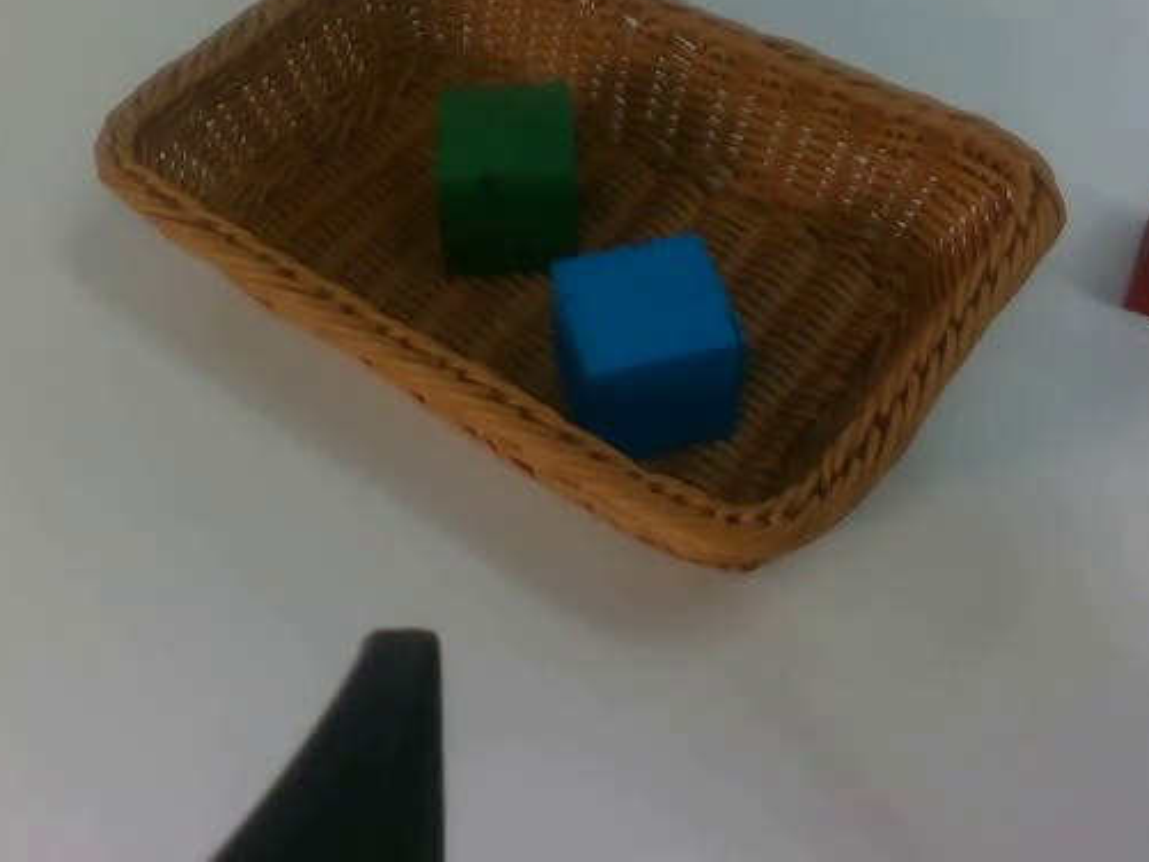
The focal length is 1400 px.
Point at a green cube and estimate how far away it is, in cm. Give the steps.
Position in the image: (507, 175)
Endpoints: (501, 84), (511, 275)
Span in the image = sqrt((511 - 501)^2 + (275 - 84)^2) = 191 px
Physical span ≈ 6.9 cm
Depth = focal length * physical span / span in the image = 1400 * 6.9 / 191 = 50.6 cm
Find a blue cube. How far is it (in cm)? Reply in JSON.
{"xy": [650, 342], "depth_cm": 42.9}
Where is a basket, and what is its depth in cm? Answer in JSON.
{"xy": [264, 278], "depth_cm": 45.5}
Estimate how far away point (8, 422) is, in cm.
50.2
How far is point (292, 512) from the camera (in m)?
0.471
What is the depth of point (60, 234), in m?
0.562
